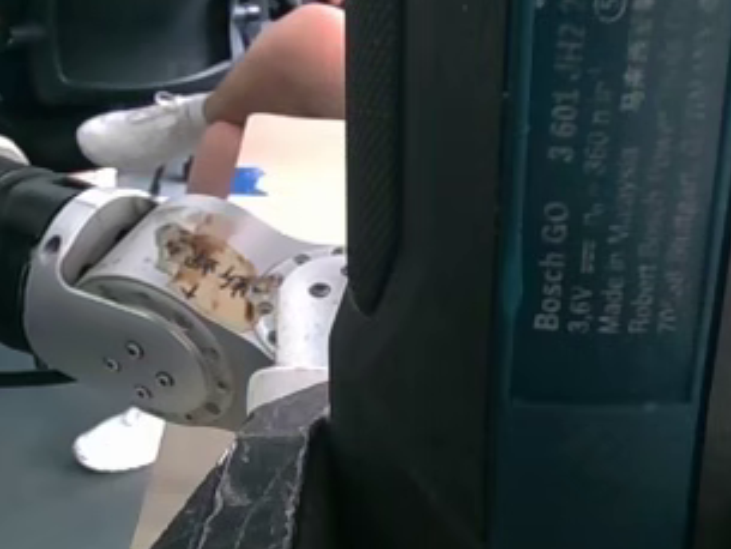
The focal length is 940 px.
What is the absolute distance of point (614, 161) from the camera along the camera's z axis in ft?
0.191

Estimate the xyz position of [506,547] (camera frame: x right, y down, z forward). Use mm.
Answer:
(10, 20, 67)

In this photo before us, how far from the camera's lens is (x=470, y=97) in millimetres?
60

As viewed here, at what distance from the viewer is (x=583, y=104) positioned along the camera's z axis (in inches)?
2.27

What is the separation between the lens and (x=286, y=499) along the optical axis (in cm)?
6.8

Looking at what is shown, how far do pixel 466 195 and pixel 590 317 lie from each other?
11mm

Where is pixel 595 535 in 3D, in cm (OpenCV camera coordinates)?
(1.7, 1.9, 6.5)

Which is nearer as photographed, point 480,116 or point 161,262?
point 480,116

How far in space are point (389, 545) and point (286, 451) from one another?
1.1cm

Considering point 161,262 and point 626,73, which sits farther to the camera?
point 161,262

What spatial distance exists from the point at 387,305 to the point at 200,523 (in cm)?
2.0

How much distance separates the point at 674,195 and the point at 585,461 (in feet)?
0.063

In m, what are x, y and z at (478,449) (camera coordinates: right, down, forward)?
(0.008, 0.012, 0.065)

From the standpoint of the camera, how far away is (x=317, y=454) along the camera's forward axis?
0.076m

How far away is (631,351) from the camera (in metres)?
0.061

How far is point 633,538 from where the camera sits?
0.216ft

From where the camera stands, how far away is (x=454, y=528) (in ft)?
0.223

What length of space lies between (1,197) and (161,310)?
6.1cm

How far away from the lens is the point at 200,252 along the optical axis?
10.37 inches

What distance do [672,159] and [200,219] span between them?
223 mm
